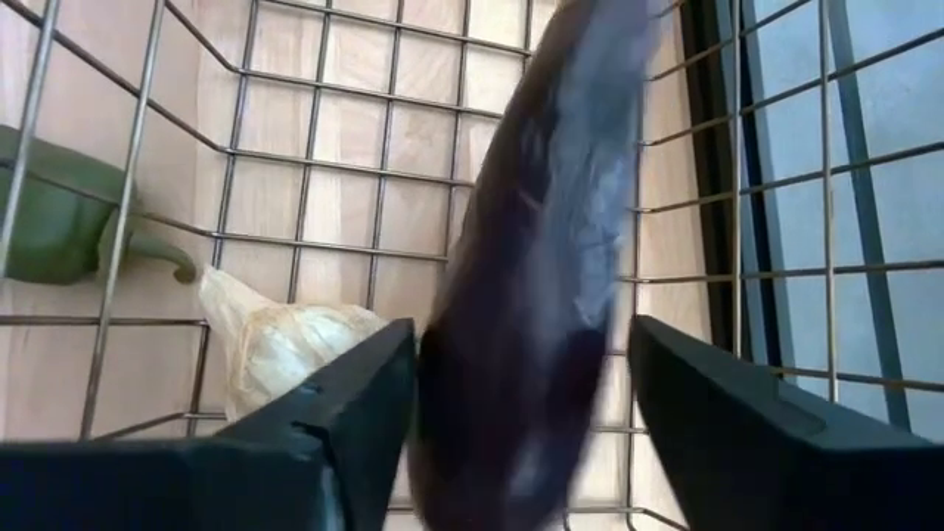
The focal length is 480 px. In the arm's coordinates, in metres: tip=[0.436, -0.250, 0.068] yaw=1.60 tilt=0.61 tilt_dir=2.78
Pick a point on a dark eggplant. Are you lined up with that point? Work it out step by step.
Dark eggplant: at (539, 280)
Where the gripper would land if lowered vertically: (516, 348)
Offset right in the image ≈ -0.004 m
Offset up in the image ≈ 0.012 m
Image right, in the arm's axes = (cos(yaw), sin(yaw)) = (cos(1.60), sin(1.60)) = (-0.029, 1.000)
Image up, in the arm's axes = (-sin(yaw), cos(yaw)) = (-1.000, -0.029)
Move = offset right × image right + offset up × image up = -0.004 × (-0.029, 1.000) + 0.012 × (-1.000, -0.029) = (-0.012, -0.004) m
Target = tip + move = (0.436, -0.250) + (-0.012, -0.004) = (0.424, -0.254) m
Distance to move = √((-0.012)² + (-0.004)²) = 0.013 m
Lined up (within 0.02 m)? 0.013 < 0.02, so yes
